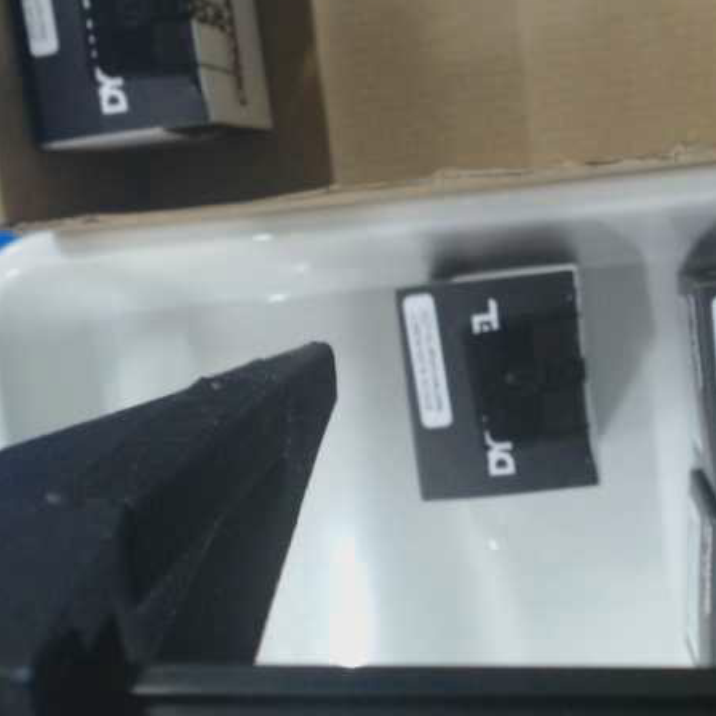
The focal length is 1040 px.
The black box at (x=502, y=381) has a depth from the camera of 26.5 cm.
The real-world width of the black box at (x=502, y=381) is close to 4.5 cm.
